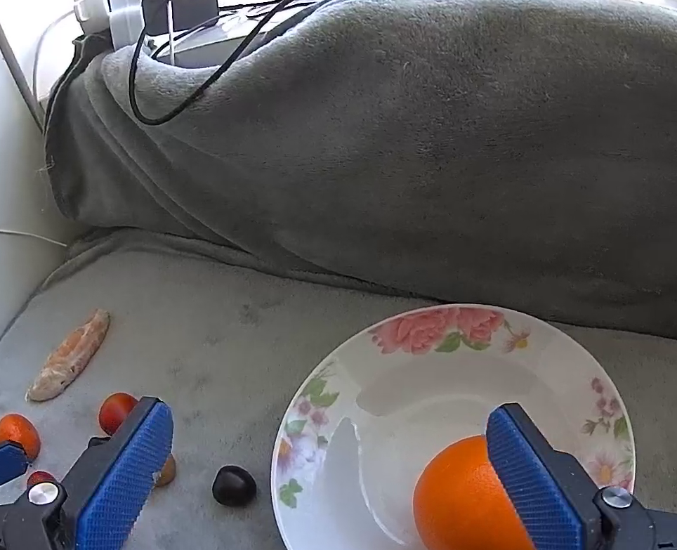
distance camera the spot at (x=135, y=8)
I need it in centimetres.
28.7 centimetres
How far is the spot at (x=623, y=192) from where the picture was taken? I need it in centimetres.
18.3 centimetres
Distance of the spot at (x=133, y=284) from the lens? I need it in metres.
0.387 metres
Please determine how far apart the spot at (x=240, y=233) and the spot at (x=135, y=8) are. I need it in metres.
0.222 metres
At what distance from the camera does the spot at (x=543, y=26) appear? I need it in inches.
6.0 inches
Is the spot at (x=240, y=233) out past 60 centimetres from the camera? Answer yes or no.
no
